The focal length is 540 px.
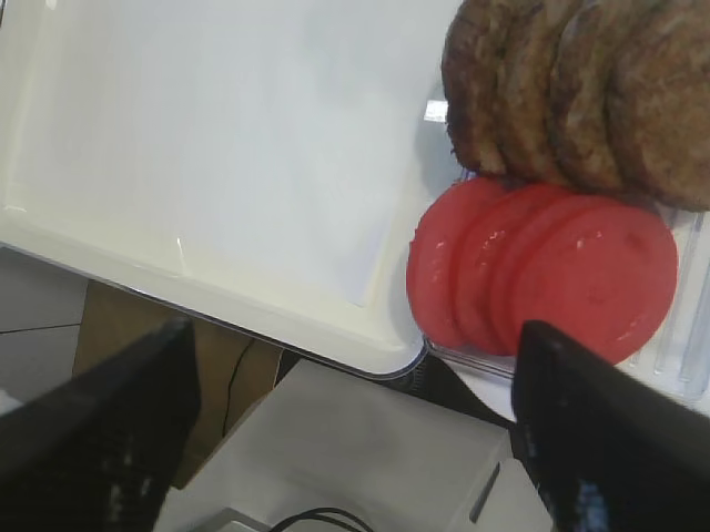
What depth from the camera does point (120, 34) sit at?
14.92 inches

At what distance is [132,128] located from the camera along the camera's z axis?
14.63 inches

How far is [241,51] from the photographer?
1.136 feet

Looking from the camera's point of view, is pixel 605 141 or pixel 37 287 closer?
pixel 605 141

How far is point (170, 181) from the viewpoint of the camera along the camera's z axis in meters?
0.359

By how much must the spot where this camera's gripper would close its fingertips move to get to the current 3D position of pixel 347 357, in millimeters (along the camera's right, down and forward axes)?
(-5, 33, 169)

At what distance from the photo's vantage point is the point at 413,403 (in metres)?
0.946

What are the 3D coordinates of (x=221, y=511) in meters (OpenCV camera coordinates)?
(-0.166, 0.318, 0.662)

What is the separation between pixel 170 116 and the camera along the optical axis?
0.362 metres

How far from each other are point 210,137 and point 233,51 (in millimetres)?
57

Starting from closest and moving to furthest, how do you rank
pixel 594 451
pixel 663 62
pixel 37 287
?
pixel 594 451 → pixel 663 62 → pixel 37 287

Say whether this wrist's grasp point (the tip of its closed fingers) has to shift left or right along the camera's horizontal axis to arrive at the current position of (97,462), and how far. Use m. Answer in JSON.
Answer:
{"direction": "left", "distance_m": 0.037}

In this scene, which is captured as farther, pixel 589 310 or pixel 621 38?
pixel 589 310

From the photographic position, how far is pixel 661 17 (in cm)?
21.2

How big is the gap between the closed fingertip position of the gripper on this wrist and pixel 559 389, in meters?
0.044

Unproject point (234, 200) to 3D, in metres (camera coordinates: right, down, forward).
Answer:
(-0.078, -0.032, 0.343)

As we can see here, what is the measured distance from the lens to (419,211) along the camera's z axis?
30.4 cm

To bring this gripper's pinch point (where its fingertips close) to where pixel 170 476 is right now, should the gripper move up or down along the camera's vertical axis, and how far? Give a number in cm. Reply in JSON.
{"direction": "down", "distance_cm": 1.9}

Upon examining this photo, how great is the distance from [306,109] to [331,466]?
61.1 centimetres

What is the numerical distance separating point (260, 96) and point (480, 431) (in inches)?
30.02

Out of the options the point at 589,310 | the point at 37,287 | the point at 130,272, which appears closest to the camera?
the point at 589,310

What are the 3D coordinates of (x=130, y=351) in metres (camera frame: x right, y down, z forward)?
(-0.042, 0.019, 0.099)

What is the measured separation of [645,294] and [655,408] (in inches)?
7.36

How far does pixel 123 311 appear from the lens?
1300 mm

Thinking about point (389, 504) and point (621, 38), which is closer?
point (621, 38)

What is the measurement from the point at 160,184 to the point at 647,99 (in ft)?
0.940

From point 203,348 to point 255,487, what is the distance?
56.2 centimetres
